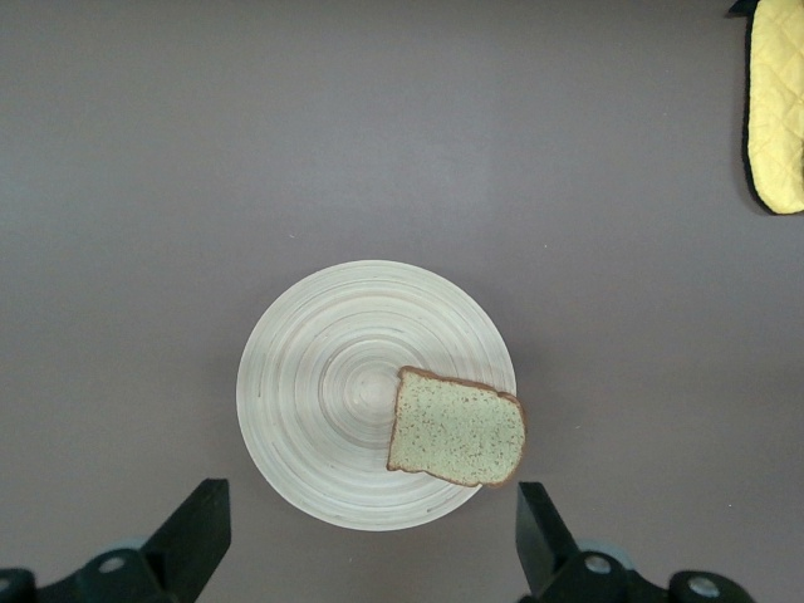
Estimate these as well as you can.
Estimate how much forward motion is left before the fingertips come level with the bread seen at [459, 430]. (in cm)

34.8 cm.

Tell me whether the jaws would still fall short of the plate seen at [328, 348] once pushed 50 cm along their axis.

No.

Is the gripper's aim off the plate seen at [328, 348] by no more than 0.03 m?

No.

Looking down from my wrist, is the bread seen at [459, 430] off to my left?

No.

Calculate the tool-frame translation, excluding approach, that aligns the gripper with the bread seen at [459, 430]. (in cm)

Right: 6.6 cm / down: 10.0 cm.

